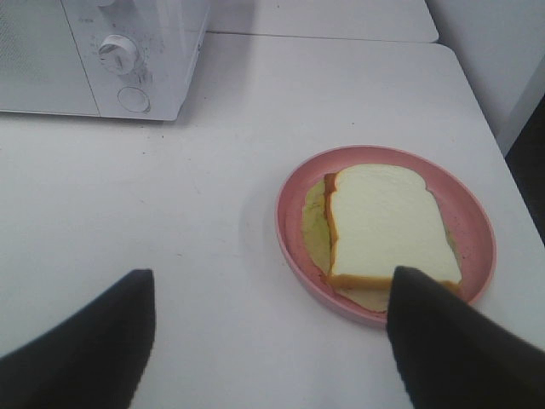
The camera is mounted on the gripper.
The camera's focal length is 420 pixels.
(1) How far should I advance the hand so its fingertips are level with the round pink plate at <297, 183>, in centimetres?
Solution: 31.9
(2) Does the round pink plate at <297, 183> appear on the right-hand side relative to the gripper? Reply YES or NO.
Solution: YES
